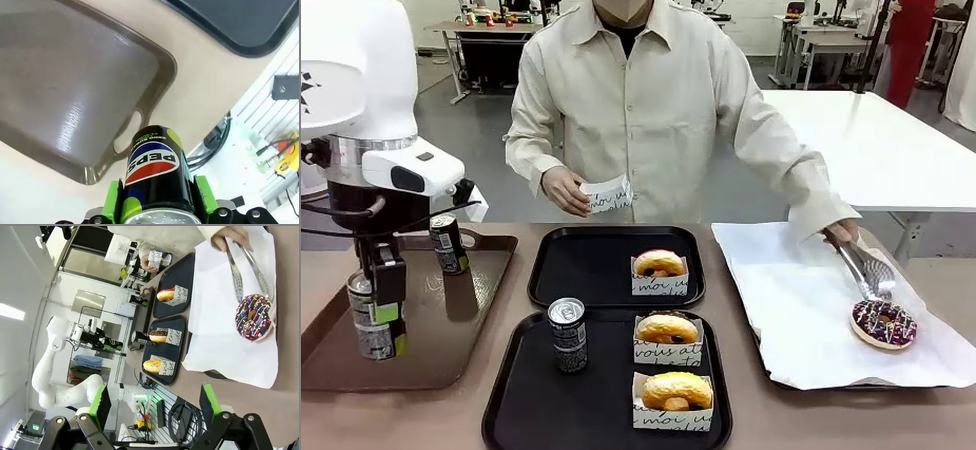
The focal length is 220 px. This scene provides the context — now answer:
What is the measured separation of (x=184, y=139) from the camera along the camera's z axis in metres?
0.36

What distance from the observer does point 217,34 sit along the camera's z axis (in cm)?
26.3

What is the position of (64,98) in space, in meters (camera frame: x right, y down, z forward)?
(-0.131, -0.023, 0.318)

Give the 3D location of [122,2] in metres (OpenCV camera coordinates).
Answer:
(-0.033, -0.139, 0.251)

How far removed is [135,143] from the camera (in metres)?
0.19

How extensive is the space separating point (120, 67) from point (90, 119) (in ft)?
0.33

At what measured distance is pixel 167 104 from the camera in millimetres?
324

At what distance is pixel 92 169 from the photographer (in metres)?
0.39

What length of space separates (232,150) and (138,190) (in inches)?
17.32

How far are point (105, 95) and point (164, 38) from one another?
119 millimetres

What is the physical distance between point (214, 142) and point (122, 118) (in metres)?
0.26

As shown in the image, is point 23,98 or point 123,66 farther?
point 23,98

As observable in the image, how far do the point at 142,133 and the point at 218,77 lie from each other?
166 mm

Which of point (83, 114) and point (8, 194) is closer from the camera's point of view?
point (83, 114)

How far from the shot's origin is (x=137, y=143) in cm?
18.1

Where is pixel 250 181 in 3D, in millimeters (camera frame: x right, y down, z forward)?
(229, 153, 438)

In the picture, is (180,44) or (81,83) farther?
(81,83)

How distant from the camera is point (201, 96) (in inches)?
12.45

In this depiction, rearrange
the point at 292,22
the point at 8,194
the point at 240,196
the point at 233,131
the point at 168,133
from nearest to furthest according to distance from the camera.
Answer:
the point at 168,133, the point at 292,22, the point at 240,196, the point at 233,131, the point at 8,194

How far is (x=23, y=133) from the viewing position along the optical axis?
354mm

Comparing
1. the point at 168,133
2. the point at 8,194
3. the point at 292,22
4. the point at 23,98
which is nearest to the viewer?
the point at 168,133

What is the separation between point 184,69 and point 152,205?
22.4 cm

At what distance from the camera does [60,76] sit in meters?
0.30
